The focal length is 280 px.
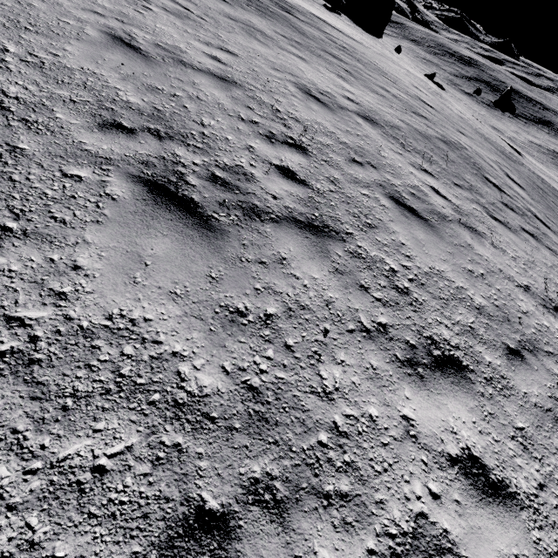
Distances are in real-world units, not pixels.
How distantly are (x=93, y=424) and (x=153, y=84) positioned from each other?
4.94 meters

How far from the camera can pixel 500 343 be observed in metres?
3.69

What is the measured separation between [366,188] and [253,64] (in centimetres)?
476

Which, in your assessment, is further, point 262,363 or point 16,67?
point 16,67

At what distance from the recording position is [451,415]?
2664mm

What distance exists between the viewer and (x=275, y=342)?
2455 mm

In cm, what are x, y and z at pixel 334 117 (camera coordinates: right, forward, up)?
(133, 669, 388)

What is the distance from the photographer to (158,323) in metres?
2.19

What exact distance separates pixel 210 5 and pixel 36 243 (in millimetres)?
11726

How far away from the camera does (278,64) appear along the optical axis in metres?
7.95

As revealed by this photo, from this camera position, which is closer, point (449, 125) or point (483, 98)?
point (449, 125)

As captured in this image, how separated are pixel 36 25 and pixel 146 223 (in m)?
4.38

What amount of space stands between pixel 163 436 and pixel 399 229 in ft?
14.0

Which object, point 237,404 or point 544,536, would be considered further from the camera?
point 544,536

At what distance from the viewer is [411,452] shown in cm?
226

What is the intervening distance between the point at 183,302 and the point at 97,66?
4.26 metres

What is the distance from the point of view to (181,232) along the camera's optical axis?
283 centimetres

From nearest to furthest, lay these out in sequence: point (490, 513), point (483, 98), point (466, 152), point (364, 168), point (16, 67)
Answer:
point (490, 513) → point (16, 67) → point (364, 168) → point (466, 152) → point (483, 98)

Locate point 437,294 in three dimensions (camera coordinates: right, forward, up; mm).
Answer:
(2172, 3830, -209)

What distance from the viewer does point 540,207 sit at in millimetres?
11500

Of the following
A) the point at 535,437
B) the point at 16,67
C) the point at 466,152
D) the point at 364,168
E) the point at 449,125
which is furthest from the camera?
the point at 449,125

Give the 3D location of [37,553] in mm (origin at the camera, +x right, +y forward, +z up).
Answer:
(-1147, 1323, -1300)

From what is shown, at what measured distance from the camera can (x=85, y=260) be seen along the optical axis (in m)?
2.29
